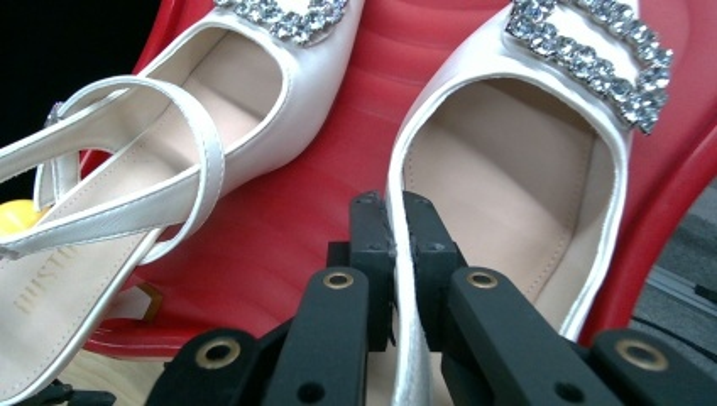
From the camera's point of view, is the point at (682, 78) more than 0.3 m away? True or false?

false

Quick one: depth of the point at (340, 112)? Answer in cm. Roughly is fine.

18 cm

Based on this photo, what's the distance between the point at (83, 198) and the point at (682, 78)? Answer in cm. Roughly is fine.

24 cm

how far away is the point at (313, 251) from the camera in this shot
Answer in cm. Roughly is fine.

18 cm

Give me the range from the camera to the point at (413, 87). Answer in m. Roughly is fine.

0.17 m

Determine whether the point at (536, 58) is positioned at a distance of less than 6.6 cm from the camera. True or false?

false

